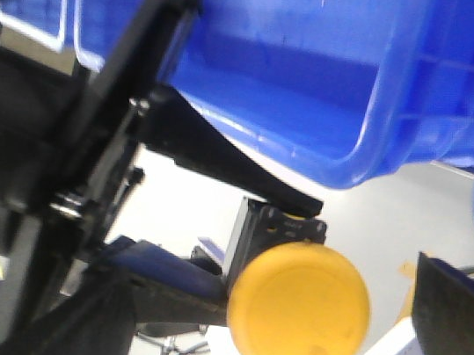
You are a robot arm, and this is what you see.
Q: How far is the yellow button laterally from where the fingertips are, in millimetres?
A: It comes to 7 millimetres to the right.
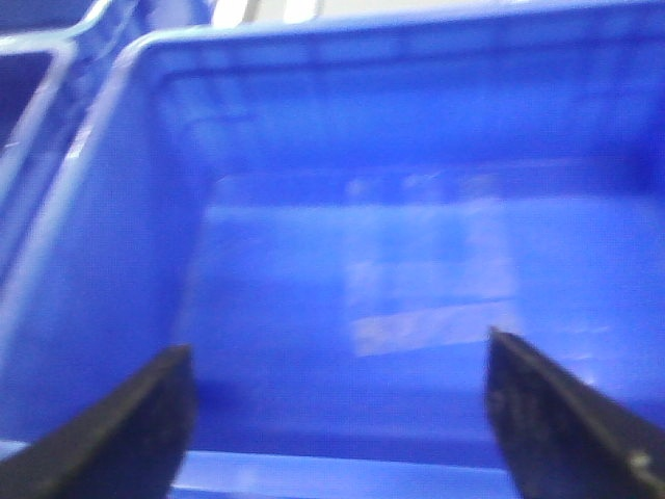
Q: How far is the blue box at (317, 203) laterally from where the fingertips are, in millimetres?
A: It comes to 17 millimetres to the left.
